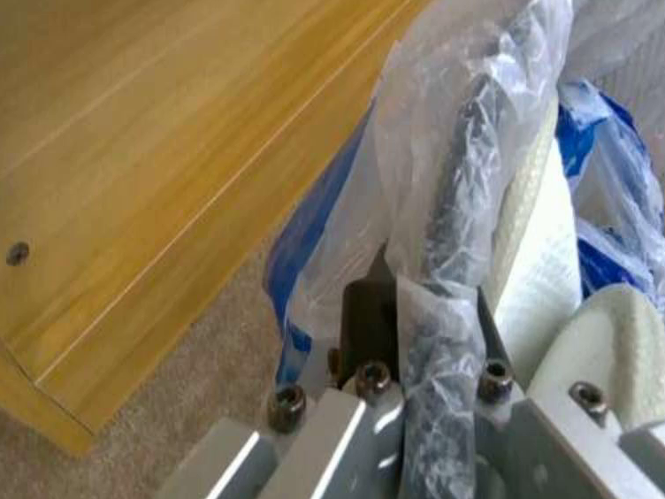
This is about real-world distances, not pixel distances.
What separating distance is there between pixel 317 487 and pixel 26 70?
1.356 ft

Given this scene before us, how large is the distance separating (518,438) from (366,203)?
0.09 metres

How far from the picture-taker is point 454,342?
4.13 inches

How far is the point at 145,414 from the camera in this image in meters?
0.36

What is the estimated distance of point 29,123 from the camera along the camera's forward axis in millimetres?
351

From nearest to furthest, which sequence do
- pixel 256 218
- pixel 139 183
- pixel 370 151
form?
pixel 370 151 < pixel 139 183 < pixel 256 218

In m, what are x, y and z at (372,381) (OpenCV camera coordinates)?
(0.010, 0.024, 0.103)

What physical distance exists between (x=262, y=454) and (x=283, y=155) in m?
0.32

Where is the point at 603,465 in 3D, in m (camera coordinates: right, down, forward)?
(0.046, 0.028, 0.069)

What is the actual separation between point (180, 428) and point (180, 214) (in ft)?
0.43

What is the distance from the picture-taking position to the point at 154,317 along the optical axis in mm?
339

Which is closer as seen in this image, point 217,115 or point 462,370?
point 462,370

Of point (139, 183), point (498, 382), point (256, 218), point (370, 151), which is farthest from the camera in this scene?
point (256, 218)

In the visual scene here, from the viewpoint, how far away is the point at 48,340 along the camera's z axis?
11.03 inches

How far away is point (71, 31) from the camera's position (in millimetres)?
396

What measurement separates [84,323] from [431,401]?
0.26 m

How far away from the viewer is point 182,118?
363 millimetres

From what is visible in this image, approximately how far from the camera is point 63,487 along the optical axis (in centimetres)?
33.2

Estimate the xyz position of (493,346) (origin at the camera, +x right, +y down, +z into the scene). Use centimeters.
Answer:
(4.1, 1.9, 10.7)

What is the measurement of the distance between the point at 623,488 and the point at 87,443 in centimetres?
37.2

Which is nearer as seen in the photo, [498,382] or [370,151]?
[498,382]

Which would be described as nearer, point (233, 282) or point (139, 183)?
point (139, 183)

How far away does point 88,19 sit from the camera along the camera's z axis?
404 millimetres
